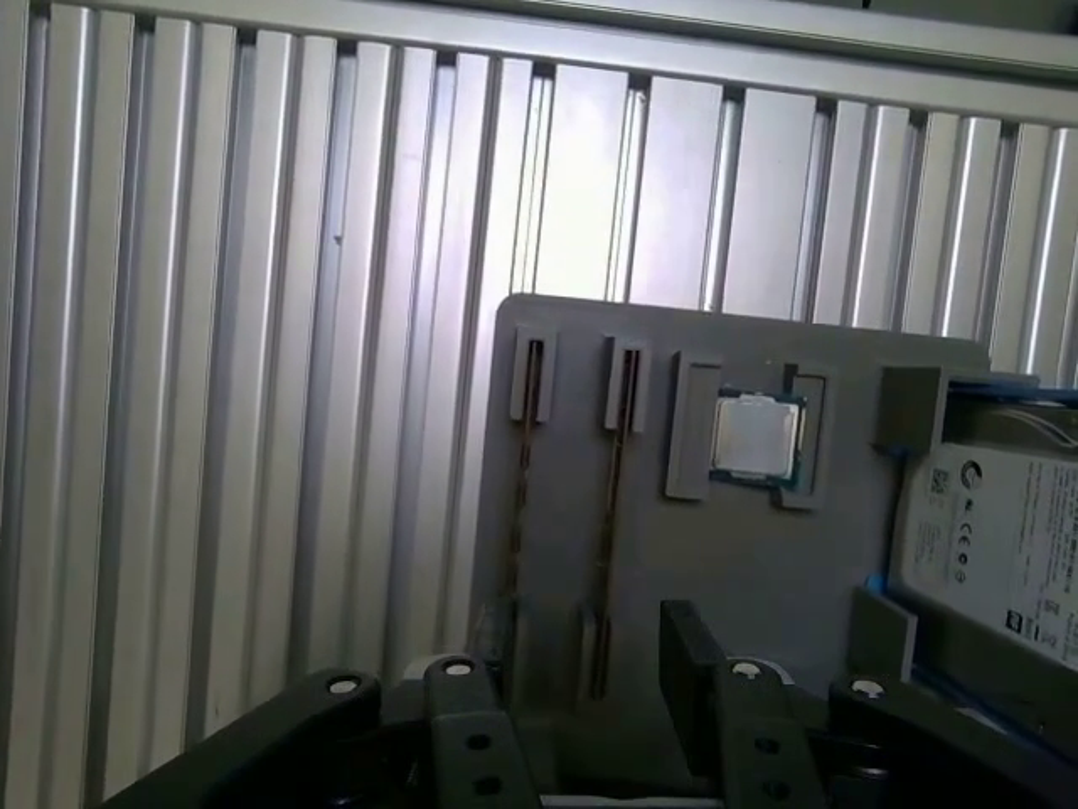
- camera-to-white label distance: 21.6cm.
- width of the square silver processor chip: 3.2cm.
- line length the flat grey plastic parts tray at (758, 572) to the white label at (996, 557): 8.5cm.
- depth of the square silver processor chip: 26.3cm.
